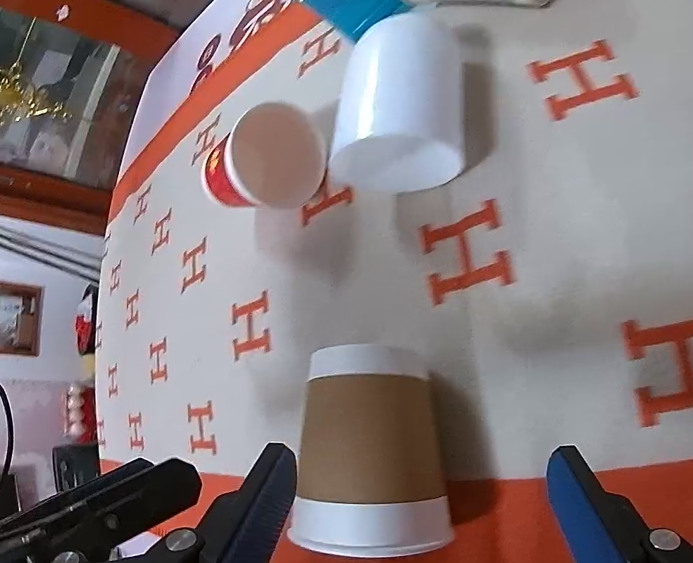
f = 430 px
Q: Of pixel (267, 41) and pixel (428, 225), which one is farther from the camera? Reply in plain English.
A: Of the two, pixel (428, 225) and pixel (267, 41), the farther is pixel (267, 41).
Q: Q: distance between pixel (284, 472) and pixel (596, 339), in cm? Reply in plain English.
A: The direct distance between pixel (284, 472) and pixel (596, 339) works out to 13.5 cm.
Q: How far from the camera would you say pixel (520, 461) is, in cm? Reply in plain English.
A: Measured from the camera, pixel (520, 461) is 16.8 cm away.
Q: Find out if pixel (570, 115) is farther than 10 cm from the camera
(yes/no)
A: Yes.
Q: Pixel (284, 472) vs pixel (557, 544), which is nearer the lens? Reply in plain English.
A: From the camera's viewpoint, the closer of pixel (284, 472) and pixel (557, 544) is pixel (284, 472).
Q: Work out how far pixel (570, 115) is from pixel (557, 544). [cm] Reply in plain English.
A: The Euclidean distance from pixel (570, 115) to pixel (557, 544) measures 20.6 cm.
